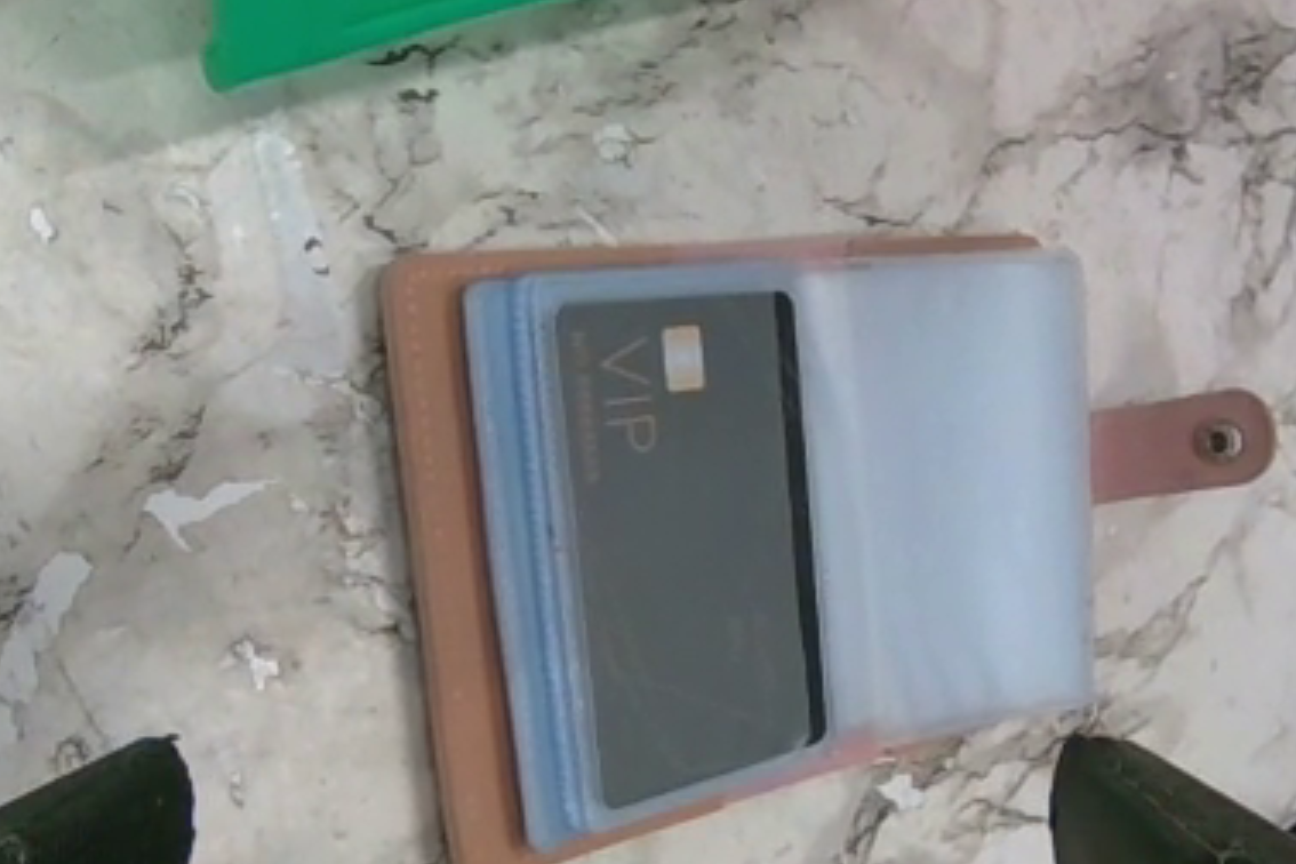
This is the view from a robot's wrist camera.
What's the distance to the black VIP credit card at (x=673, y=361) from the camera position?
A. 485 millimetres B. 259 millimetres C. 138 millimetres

B. 259 millimetres

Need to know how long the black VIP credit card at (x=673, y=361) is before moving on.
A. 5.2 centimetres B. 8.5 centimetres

B. 8.5 centimetres

